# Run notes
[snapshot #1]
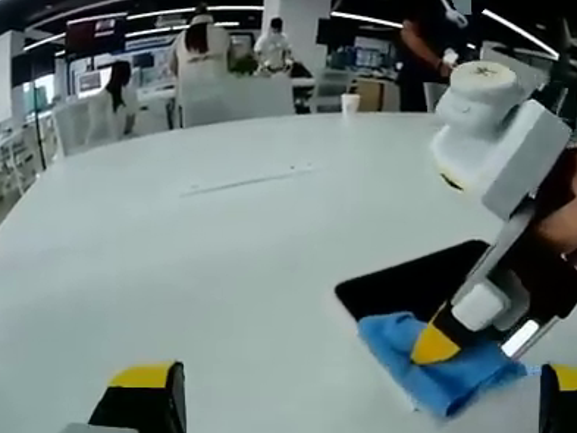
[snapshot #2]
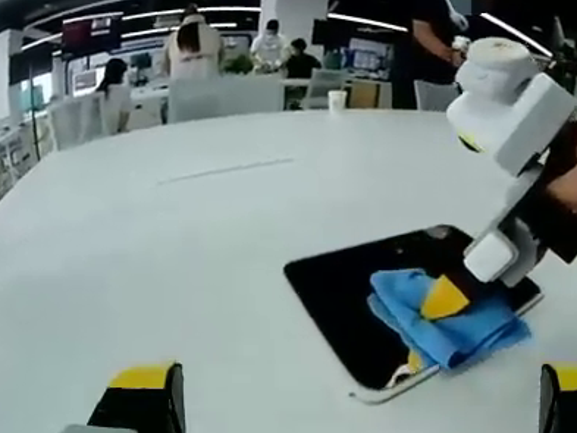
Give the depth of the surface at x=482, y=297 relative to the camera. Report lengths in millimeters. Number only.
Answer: 184
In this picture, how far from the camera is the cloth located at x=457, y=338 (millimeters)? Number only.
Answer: 182
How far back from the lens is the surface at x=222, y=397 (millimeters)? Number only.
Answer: 183
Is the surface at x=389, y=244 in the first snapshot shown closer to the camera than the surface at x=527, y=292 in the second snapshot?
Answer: no
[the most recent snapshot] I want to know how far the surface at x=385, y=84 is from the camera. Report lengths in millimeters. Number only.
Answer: 3637
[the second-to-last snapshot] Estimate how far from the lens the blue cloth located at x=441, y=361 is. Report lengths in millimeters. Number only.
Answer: 178
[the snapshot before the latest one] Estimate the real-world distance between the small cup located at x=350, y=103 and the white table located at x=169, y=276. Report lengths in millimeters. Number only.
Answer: 1066
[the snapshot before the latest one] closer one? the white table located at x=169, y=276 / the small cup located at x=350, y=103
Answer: white table
